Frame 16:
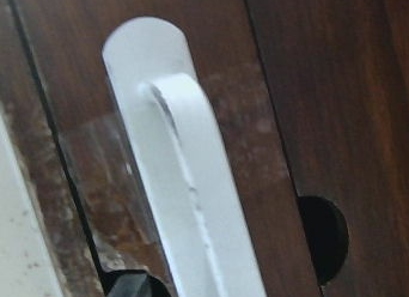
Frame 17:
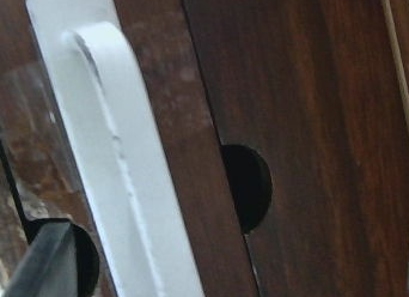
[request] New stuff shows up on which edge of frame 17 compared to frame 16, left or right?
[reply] Right.
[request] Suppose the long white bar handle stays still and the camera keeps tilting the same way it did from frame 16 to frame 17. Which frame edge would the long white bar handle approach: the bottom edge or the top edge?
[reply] The top edge.
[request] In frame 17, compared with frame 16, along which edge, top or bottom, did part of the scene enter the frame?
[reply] Bottom.
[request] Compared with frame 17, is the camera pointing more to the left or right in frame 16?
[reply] Left.
